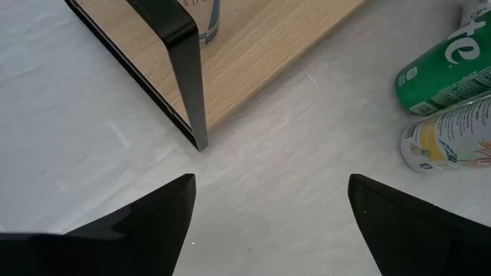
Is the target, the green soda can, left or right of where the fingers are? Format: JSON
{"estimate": "right"}

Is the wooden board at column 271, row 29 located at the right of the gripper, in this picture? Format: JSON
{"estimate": true}

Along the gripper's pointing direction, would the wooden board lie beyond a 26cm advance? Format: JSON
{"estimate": false}

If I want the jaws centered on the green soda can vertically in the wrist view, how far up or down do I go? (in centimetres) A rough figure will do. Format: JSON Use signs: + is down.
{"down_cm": -3}

